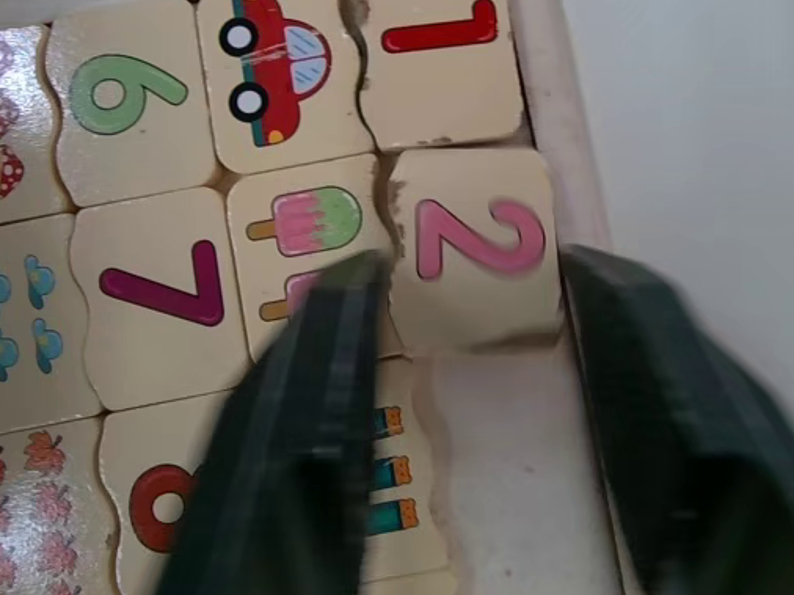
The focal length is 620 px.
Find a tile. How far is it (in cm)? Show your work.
Location: (124, 71)
Endpoints: (112, 6), (142, 195)
Span in the image = √((142 − 112)² + (195 − 6)²) = 191 px
True span ≈ 3.6 cm
Depth = focal length × true span / span in the image = 620 × 3.6 / 191 = 11.7 cm
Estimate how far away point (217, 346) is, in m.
0.105
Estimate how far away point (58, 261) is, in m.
0.107
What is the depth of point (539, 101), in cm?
10.8
